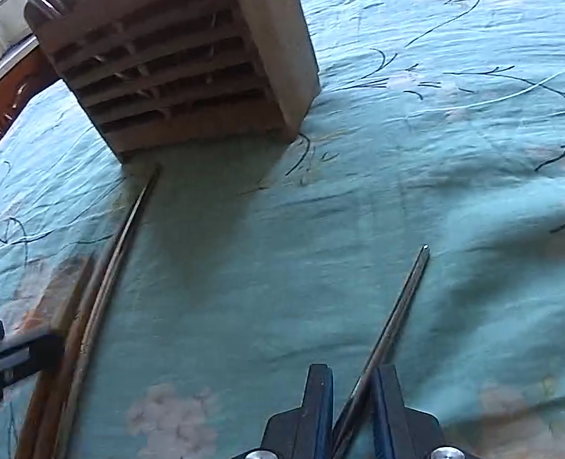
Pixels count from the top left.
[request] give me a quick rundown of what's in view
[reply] A teal cloth with a floral and branch pattern covers the surface, with a brown slatted box-like holder at the top. Several thin sticks lie on the left, and another thin shiny stick is by the dark gripper fingers at the bottom. A dark object pokes in at the left edge.
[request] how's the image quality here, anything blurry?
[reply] It's a bit soft overall, and the dark object at the left edge is blurry.
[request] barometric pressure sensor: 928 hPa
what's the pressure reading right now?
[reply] 928 hPa
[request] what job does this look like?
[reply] Picking up thin sticks
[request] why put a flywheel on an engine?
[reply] It stores rotational energy to smooth out the uneven power pulses.
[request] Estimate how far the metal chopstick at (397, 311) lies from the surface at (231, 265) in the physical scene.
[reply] 7.4 cm
